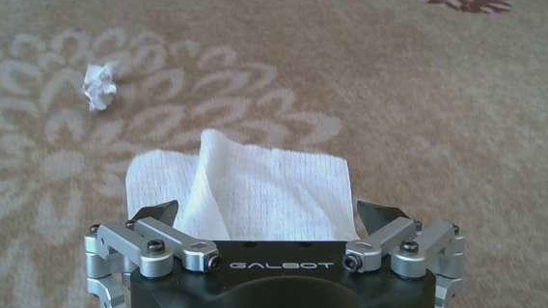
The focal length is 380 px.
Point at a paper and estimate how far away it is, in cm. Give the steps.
Location: (246, 182)
Opposite edges: (125, 184), (350, 184)
Size in the image = 350 - 125 = 225 px
Actual size ~ 16.1 cm
Distance = focal length * actual size / size in the image = 380 * 16.1 / 225 = 27.2 cm
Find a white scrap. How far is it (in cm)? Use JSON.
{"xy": [98, 87], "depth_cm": 32.1}
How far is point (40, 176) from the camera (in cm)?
26.8
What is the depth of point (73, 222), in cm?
24.2
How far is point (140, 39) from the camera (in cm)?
42.9
